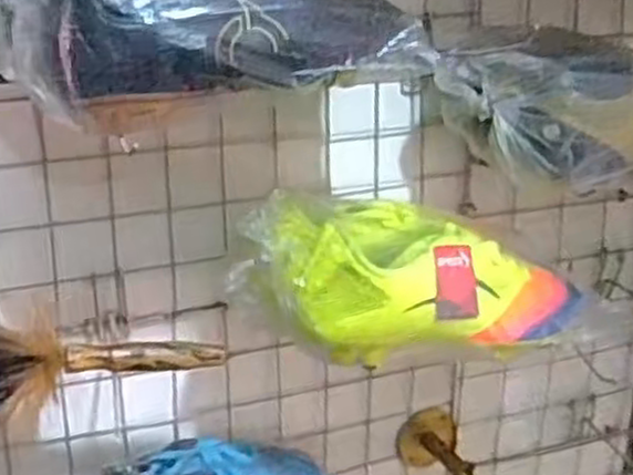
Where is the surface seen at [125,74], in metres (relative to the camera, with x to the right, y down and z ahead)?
(-0.118, -0.101, 0.515)

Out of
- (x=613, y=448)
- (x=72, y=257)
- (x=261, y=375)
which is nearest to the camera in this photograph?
(x=72, y=257)

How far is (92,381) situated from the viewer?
766 millimetres

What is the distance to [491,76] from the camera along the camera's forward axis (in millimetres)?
686

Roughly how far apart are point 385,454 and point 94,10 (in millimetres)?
599

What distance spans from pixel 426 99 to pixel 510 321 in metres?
0.227

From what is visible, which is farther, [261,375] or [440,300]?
[261,375]

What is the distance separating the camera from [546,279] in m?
0.713

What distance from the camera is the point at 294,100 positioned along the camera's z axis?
0.743 metres

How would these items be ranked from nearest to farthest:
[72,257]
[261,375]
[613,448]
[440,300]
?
[440,300] < [72,257] < [261,375] < [613,448]

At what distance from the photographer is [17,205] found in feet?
2.251

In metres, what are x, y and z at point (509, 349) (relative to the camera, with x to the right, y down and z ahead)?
(0.153, 0.088, 0.684)

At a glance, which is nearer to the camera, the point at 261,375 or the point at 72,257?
the point at 72,257

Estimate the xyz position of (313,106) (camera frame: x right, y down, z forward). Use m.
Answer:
(-0.003, -0.117, 0.750)

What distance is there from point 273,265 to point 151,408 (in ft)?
0.791

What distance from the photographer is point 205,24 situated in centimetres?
51.8

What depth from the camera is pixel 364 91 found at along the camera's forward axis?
2.500 feet

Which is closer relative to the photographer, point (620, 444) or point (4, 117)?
point (4, 117)

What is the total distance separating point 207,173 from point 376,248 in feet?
0.574

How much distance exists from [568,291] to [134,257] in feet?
1.225

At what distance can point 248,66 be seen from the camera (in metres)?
0.530

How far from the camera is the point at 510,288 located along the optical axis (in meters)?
0.682
